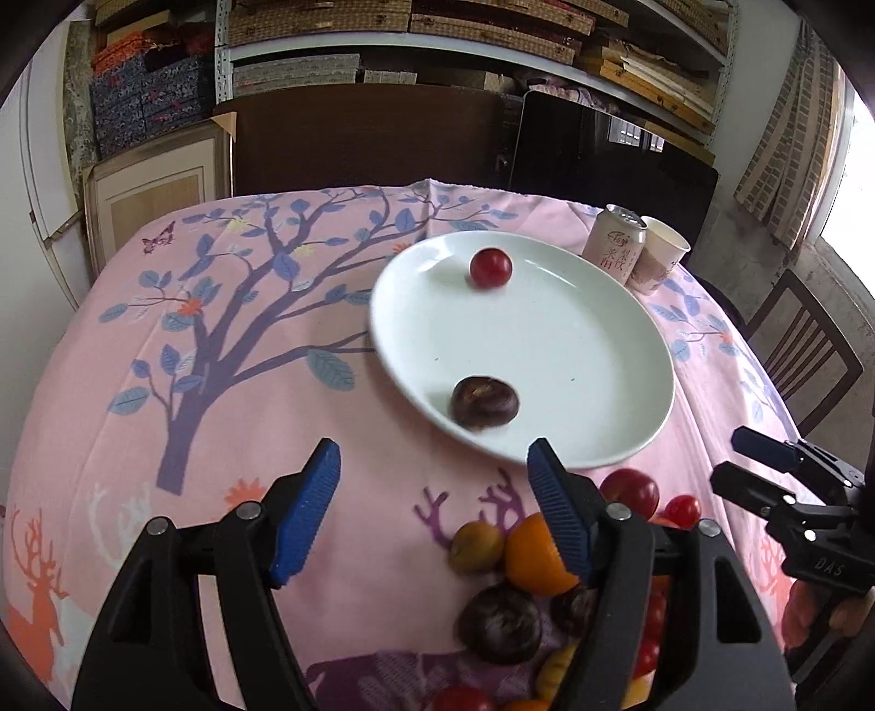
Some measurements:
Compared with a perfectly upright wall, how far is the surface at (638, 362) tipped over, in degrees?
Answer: 54°
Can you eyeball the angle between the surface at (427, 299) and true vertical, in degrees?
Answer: 73°
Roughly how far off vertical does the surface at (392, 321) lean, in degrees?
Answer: 45°
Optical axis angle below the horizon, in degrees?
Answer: 49°
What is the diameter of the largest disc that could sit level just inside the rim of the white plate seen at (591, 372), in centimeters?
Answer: 24.4 cm
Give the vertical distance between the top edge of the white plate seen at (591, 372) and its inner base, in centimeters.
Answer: 3.1 cm
